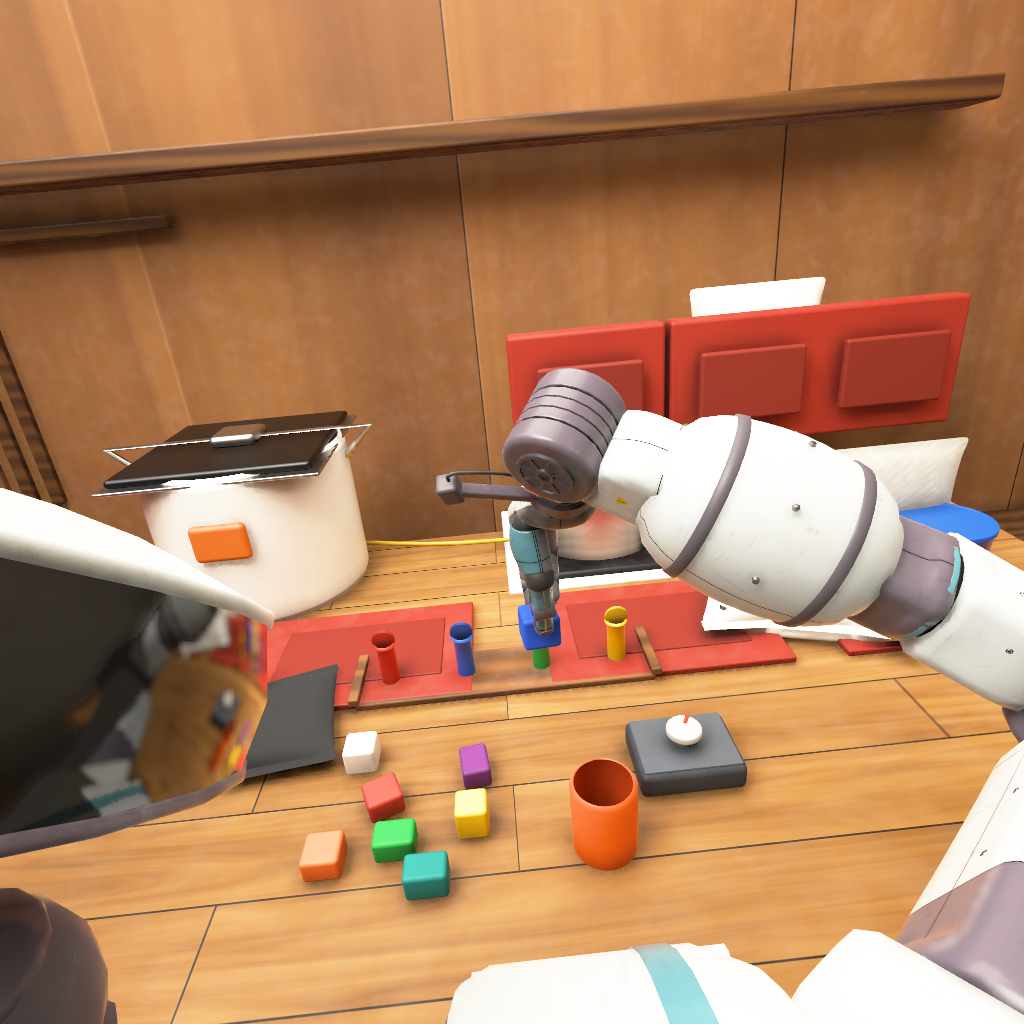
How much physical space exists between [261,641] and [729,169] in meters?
1.773

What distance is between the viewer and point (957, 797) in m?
0.738

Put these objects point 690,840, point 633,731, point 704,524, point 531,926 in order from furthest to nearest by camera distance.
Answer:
point 633,731
point 690,840
point 531,926
point 704,524

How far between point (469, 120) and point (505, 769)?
1.280m

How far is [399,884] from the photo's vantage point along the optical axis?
2.287 ft

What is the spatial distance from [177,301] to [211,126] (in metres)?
0.415

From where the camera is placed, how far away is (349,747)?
2.762ft

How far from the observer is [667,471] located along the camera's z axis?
46.4cm

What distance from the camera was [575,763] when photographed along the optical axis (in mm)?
833

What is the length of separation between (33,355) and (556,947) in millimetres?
1840

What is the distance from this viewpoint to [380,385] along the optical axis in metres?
1.726

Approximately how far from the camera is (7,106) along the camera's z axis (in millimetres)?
1430

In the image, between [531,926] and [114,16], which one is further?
[114,16]

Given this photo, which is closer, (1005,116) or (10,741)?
(10,741)

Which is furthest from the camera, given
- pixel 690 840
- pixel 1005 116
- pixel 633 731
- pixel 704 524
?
pixel 1005 116

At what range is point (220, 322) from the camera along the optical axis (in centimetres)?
163.8

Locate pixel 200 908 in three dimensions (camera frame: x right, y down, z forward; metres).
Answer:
(-0.339, 0.432, 0.691)

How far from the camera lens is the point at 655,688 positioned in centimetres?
95.3

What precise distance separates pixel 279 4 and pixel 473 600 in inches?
53.50

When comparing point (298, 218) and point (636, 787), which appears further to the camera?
point (298, 218)

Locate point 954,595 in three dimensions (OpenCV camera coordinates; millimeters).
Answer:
(308, 58, 442)

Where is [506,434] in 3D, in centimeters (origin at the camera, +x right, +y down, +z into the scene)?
(-1.6, -22.0, 180.1)

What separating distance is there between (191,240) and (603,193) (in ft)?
3.349
